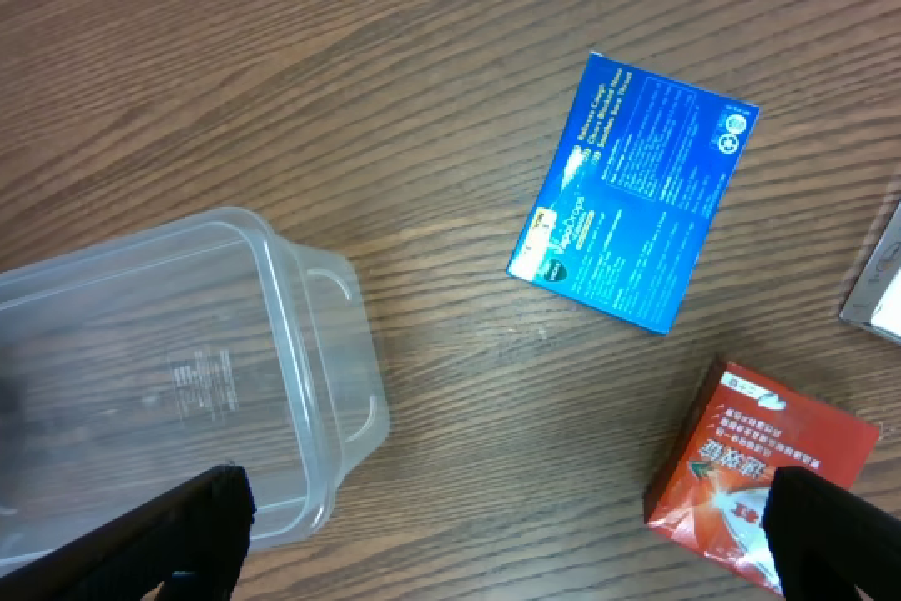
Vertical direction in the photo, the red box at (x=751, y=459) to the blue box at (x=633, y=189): up.
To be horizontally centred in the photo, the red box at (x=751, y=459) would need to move left.
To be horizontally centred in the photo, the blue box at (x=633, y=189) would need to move left.
